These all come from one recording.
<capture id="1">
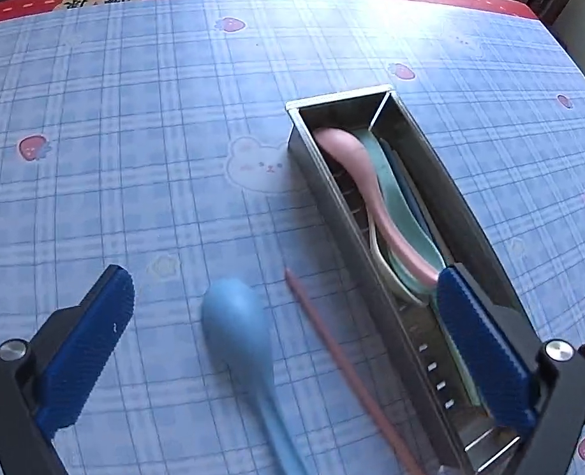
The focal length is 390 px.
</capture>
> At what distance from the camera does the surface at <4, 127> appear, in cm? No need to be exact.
25
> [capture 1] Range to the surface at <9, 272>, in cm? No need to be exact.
22
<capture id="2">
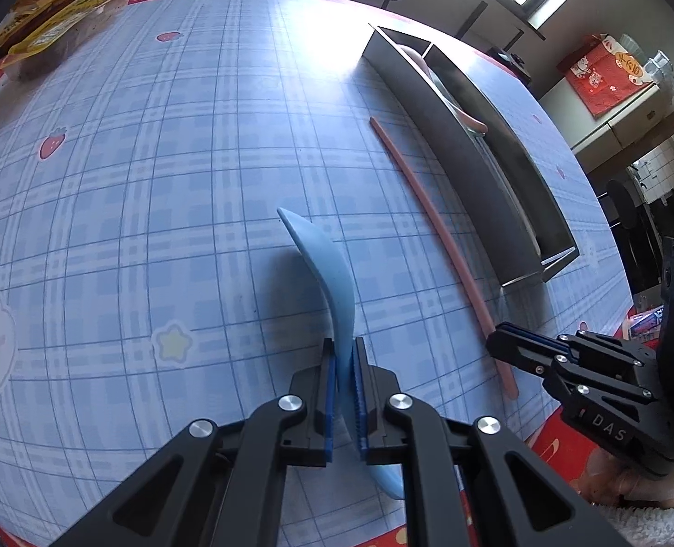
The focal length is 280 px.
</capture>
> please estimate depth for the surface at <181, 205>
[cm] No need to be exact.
13
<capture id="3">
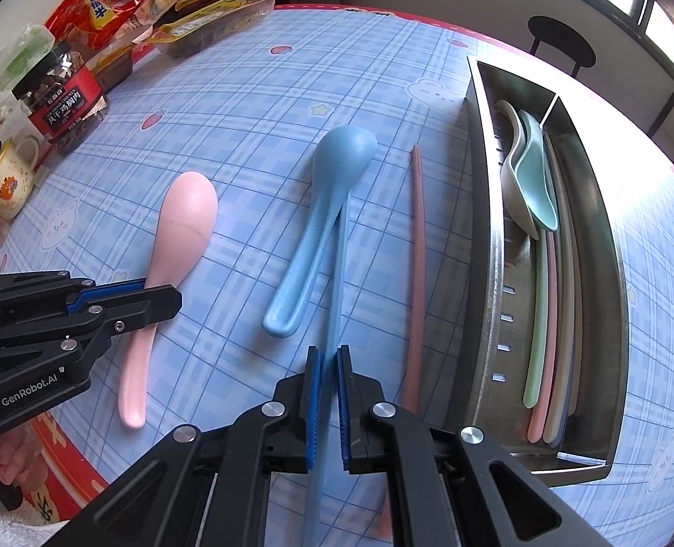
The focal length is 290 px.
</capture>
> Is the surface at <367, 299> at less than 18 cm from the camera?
Yes
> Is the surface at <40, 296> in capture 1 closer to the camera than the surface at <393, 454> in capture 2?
No
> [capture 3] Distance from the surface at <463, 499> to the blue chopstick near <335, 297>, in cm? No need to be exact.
10
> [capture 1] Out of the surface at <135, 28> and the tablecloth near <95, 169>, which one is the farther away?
surface at <135, 28>
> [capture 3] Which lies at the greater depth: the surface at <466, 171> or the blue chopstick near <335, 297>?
surface at <466, 171>
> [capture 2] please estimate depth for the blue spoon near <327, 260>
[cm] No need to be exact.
11
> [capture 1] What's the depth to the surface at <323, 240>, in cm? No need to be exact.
28
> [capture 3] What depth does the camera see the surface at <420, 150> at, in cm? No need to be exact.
18
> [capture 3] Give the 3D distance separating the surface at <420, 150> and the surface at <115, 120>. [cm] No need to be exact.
34
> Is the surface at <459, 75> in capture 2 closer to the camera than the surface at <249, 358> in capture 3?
No
